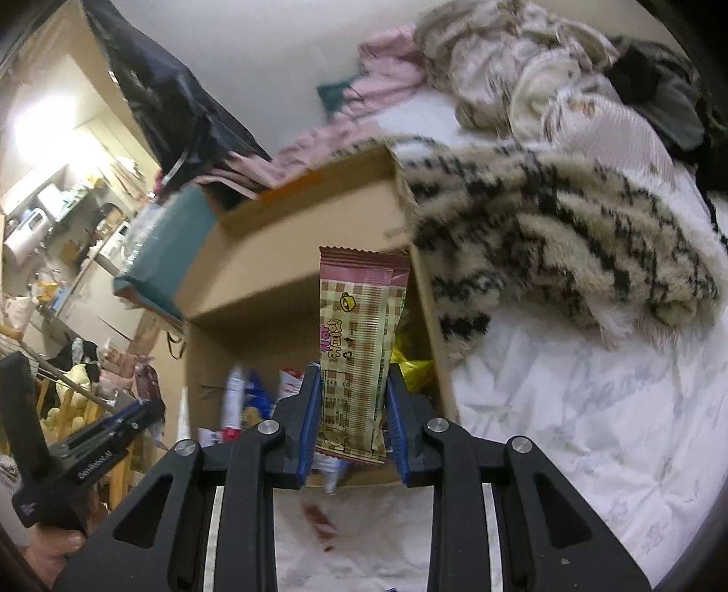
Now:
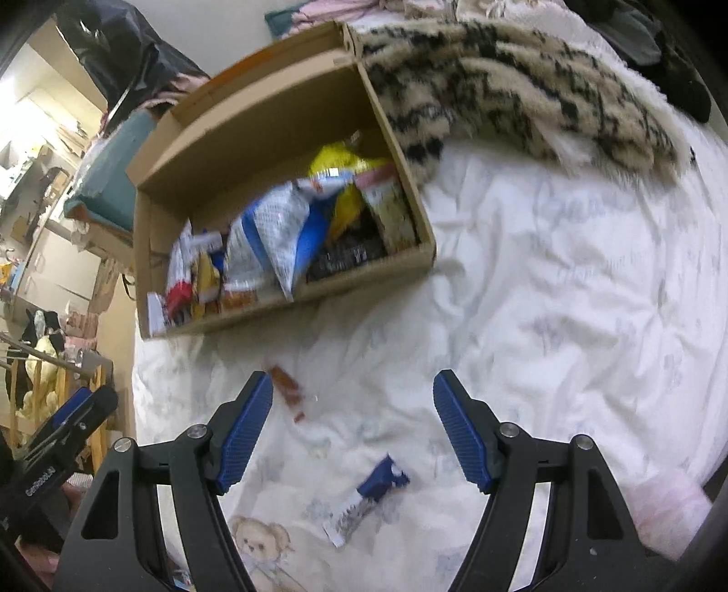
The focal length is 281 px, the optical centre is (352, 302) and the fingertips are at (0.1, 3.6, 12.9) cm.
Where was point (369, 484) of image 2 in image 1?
out of view
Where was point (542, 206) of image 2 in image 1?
[573, 391]
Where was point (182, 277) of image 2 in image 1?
[234, 425]
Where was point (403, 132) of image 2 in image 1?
[452, 301]
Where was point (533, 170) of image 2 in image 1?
[574, 345]
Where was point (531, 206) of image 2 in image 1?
[563, 392]
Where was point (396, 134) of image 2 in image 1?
[446, 300]
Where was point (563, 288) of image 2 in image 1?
[573, 474]
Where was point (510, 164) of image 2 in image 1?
[554, 337]
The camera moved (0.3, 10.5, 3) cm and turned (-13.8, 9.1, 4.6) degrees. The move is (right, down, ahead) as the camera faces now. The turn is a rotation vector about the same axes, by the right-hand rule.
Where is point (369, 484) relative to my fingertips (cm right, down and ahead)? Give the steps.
Same point in image 1: out of view, so can't triangulate
Estimated depth: about 18.1 cm
Right of the camera: about 1.3 cm
Down from the camera: about 13.8 cm
Offset = (right, down, depth) - fingertips = (1.3, 13.8, 18.1) - (0.1, 3.6, 12.9) = (1.2, 10.2, 5.2) cm
Would the fingertips close on that exact spot? no
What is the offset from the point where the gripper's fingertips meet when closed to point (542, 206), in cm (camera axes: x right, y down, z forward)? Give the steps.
Same point in image 1: (573, 391)
Lens distortion: too large to triangulate
Estimated depth: about 20.5 cm
Right of the camera: about 17.5 cm
Down from the camera: about -8.9 cm
Offset = (right, down, depth) - fingertips = (17.5, -8.9, 20.5) - (0.1, 3.6, 12.9) = (17.4, -12.5, 7.6) cm
Would the fingertips close on that exact spot? no
